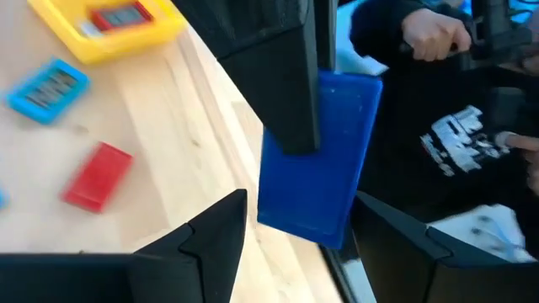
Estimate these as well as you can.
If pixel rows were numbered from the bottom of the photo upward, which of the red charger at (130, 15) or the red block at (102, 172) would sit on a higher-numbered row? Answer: the red charger
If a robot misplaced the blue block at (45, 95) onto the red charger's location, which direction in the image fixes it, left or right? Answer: left
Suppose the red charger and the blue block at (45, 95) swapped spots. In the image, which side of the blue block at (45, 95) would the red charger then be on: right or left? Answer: left
